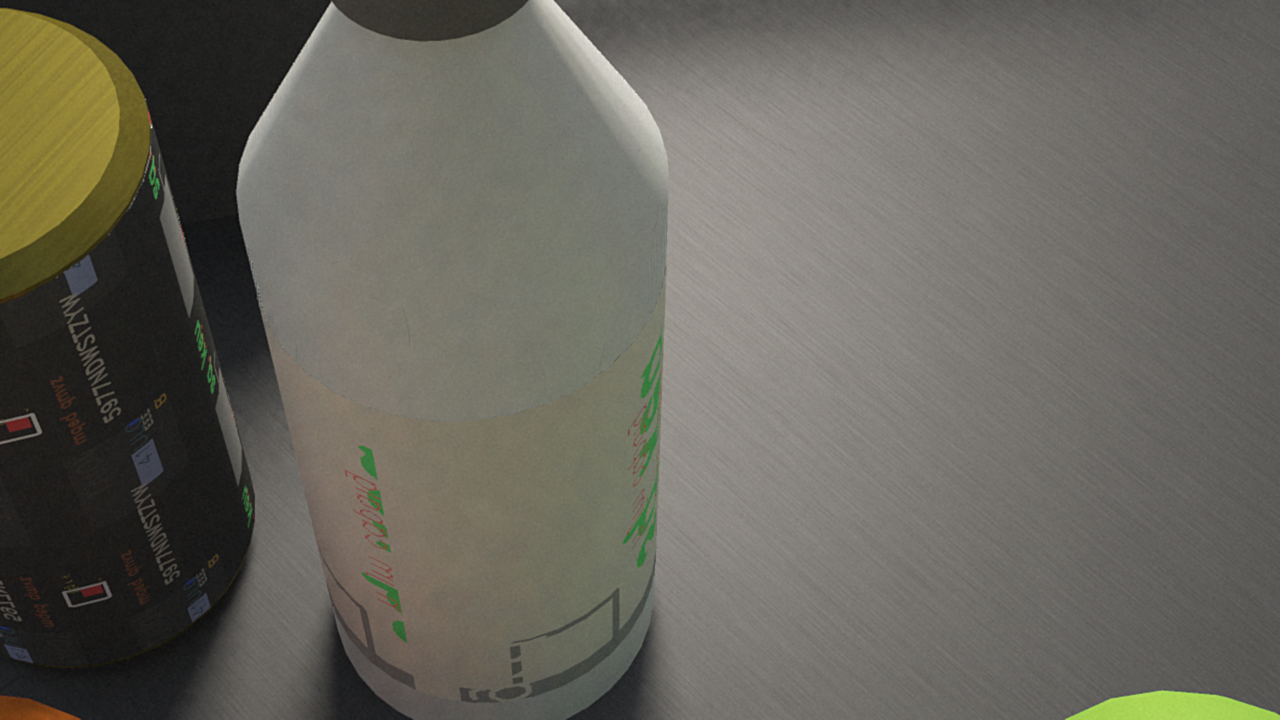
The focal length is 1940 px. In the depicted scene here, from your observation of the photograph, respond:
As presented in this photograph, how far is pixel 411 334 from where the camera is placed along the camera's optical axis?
0.28 metres

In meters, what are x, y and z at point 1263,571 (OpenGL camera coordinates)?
(0.129, -0.044, -0.403)

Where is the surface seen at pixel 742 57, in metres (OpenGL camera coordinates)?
(0.026, 0.076, -0.488)

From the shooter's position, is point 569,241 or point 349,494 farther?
point 349,494

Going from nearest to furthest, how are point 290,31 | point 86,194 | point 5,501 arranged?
point 86,194, point 5,501, point 290,31

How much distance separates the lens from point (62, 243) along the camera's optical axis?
11.66 inches

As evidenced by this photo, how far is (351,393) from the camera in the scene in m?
0.29

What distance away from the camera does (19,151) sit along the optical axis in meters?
0.30

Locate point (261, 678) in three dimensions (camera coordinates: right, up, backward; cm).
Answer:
(-7.5, -6.3, -38.6)

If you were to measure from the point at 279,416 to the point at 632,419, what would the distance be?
132 mm

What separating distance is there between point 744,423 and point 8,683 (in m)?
0.16

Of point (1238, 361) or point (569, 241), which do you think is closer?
point (569, 241)

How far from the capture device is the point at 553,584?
0.34m

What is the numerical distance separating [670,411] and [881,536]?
2.12 inches

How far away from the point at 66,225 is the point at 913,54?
255 mm

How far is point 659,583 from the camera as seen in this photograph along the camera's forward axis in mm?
400

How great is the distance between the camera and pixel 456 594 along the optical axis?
333mm

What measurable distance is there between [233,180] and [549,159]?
0.20 metres

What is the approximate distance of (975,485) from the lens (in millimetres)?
415

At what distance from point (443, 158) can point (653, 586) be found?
14.9 centimetres

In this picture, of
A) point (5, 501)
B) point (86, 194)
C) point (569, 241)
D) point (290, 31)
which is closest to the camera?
point (569, 241)

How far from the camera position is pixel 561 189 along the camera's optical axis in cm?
27.2
